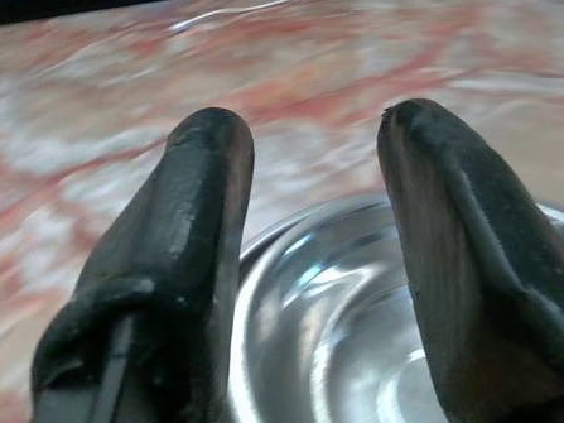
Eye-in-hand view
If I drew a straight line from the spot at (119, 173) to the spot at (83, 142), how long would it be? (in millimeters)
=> 72 mm.
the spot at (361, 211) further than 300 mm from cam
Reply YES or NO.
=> NO.
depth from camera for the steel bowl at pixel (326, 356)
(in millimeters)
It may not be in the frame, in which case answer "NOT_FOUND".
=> 186 mm.
